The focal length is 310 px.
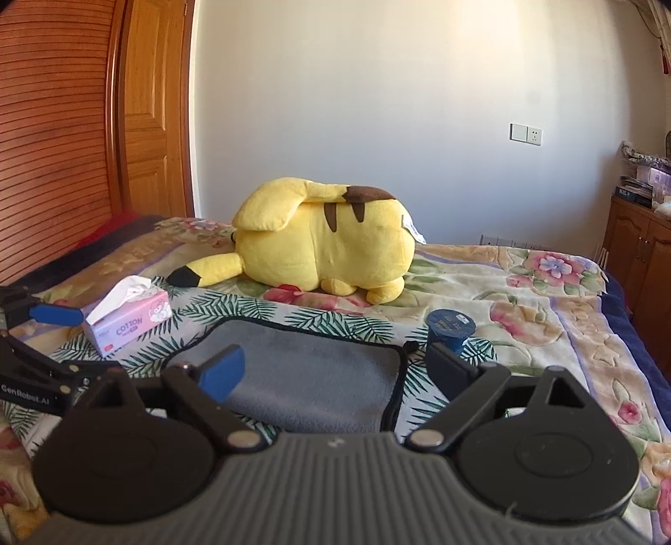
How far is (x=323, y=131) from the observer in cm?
147.7

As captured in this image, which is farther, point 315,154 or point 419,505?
point 315,154

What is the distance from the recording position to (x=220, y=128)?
5.296ft

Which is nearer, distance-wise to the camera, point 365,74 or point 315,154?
point 365,74

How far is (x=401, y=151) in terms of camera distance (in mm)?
1415

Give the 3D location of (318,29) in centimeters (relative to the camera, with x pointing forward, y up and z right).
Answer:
(124.1, 127.7, -9.6)

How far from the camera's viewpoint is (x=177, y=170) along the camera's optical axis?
1.629 metres

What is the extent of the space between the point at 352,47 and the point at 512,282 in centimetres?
134.4

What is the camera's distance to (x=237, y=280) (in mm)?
634

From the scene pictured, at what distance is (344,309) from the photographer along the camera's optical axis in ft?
1.884

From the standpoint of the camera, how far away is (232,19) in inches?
51.06

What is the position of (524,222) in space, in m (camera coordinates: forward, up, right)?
(1.357, 0.270, 0.953)

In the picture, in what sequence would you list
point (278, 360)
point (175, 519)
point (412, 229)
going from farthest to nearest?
point (412, 229) → point (278, 360) → point (175, 519)

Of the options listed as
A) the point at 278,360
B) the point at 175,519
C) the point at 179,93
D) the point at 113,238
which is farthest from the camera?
the point at 179,93

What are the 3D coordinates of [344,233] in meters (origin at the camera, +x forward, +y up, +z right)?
(0.588, 0.080, 0.014)

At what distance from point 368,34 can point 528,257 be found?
1291mm

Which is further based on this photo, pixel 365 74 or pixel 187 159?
pixel 187 159

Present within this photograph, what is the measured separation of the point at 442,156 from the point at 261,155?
972 millimetres

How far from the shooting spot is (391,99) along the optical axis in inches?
51.90

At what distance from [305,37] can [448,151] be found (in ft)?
3.164

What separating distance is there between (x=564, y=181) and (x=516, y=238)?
0.414 meters

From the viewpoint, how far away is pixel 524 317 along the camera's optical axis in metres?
0.537

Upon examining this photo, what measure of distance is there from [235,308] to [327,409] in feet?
0.928
